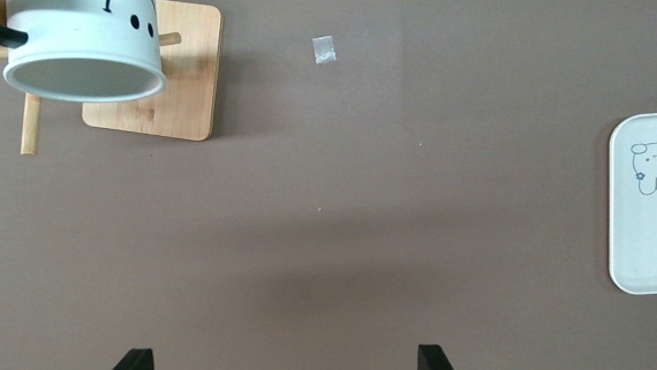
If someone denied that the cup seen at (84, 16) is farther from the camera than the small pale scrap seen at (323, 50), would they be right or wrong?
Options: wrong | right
right
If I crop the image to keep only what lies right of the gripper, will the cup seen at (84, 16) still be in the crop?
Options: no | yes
no
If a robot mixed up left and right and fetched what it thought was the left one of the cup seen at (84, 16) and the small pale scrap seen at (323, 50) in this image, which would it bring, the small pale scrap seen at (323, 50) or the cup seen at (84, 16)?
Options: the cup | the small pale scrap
the small pale scrap
